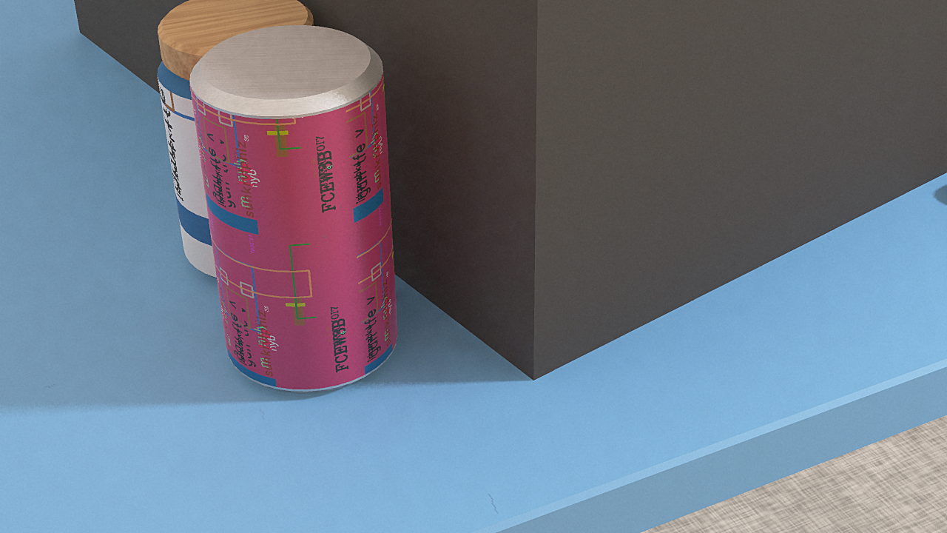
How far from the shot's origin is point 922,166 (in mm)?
644

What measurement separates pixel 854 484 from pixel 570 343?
1206mm

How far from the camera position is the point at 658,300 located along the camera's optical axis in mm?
564

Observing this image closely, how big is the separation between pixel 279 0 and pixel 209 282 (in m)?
0.120

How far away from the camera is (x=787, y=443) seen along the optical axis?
522mm

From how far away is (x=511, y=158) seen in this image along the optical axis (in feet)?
1.628

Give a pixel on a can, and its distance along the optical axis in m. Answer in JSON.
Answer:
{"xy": [298, 204], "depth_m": 0.483}

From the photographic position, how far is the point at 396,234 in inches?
22.99

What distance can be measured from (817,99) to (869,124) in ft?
0.144

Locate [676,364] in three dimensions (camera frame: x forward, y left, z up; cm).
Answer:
(54.4, -7.7, -3.7)

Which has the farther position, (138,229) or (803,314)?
(138,229)

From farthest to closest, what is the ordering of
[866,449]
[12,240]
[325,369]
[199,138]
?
[866,449] > [12,240] > [325,369] > [199,138]

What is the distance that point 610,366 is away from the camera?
1.784 ft

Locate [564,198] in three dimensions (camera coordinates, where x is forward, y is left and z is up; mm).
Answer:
(502, -32, 24)

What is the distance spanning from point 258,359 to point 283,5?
0.468ft

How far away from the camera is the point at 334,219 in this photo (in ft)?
1.610

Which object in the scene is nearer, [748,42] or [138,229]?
[748,42]

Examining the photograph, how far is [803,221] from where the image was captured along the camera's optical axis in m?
0.604
